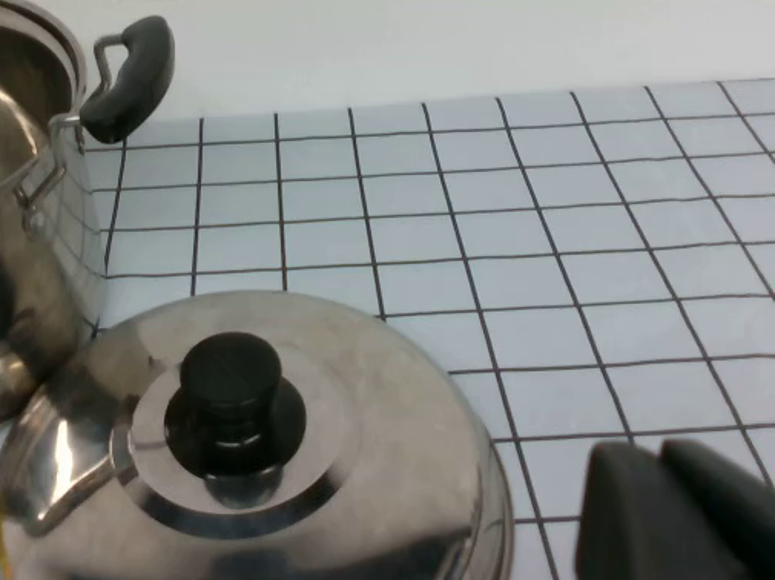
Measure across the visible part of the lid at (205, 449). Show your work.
Physical span ≈ 20.4 cm
Edges: (1, 450), (491, 448)
Span in pixels = √((491 - 1)² + (450 - 448)²) = 490 px
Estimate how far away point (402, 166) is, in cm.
56.5
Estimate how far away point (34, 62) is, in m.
0.458
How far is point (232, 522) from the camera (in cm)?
33.0
